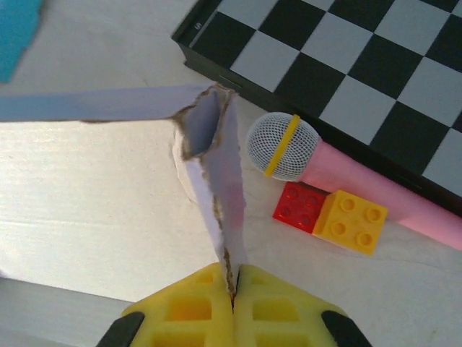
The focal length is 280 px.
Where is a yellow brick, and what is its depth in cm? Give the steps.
Location: (350, 220)
Edges: (341, 246), (360, 197)
Apparent span = √((360 - 341)² + (246 - 197)²) = 53 px
Actual span ≈ 3.3 cm
Depth = focal length × actual span / apparent span = 280 × 3.3 / 53 = 17.4 cm
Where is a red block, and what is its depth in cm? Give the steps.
Location: (300, 202)
Edges: (291, 225), (308, 186)
Apparent span = √((308 - 291)² + (225 - 186)²) = 43 px
Actual span ≈ 3.2 cm
Depth = focal length × actual span / apparent span = 280 × 3.2 / 43 = 20.8 cm
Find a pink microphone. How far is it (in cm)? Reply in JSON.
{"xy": [310, 162], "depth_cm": 20.1}
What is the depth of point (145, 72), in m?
0.280
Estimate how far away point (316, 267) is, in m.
0.227
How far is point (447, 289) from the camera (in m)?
0.212
